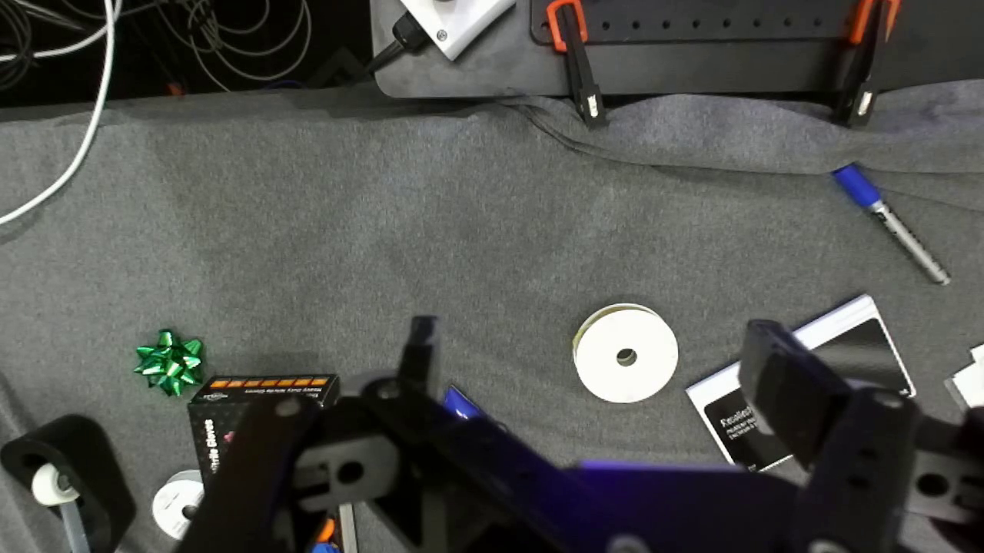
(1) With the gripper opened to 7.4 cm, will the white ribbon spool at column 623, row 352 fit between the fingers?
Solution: No.
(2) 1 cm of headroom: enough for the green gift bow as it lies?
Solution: No.
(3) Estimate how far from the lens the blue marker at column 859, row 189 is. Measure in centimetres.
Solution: 52.5
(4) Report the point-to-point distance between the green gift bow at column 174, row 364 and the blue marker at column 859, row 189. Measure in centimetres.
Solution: 68.7
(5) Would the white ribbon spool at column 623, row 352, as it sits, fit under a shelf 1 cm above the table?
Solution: No.
